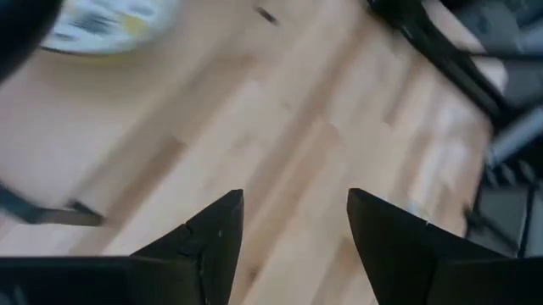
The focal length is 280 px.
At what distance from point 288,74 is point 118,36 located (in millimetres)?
255

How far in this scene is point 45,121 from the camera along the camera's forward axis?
12.57 inches

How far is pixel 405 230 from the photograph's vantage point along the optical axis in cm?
7.0

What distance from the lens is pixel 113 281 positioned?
0.036 m

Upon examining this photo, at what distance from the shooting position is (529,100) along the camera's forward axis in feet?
1.924

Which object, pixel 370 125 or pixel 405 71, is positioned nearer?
pixel 370 125

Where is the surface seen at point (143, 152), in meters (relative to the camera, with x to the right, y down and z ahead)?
(-0.166, -0.003, 0.351)

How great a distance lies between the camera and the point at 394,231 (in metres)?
0.073

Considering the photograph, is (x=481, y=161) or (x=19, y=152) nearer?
(x=19, y=152)

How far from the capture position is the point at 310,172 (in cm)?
43.4

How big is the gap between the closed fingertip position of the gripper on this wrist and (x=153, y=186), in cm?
28.7

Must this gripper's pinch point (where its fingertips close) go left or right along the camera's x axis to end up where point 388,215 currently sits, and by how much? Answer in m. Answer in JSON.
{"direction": "right", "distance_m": 0.023}

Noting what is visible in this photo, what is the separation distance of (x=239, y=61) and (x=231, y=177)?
0.187 m

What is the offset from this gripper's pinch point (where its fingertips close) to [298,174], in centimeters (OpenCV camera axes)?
(2.8, 1.1, 31.6)

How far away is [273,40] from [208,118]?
18.8 centimetres

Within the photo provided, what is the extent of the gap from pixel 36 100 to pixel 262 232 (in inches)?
12.69

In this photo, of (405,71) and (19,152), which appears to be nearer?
(19,152)

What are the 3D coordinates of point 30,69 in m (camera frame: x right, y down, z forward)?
(-0.292, -0.104, 0.326)

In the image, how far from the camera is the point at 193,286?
5.6 cm

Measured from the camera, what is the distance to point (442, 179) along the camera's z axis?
1.764 ft

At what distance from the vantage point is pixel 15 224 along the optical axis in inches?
11.34

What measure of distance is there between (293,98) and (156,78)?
0.211m

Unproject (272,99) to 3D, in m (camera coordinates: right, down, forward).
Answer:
(-0.001, -0.090, 0.440)

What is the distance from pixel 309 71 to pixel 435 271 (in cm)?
45.7

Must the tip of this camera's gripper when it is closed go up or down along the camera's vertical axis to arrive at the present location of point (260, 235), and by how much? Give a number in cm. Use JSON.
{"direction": "down", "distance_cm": 9.3}

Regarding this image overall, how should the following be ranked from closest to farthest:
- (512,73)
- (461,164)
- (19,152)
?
(19,152)
(461,164)
(512,73)

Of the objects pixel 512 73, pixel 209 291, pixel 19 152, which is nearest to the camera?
pixel 209 291
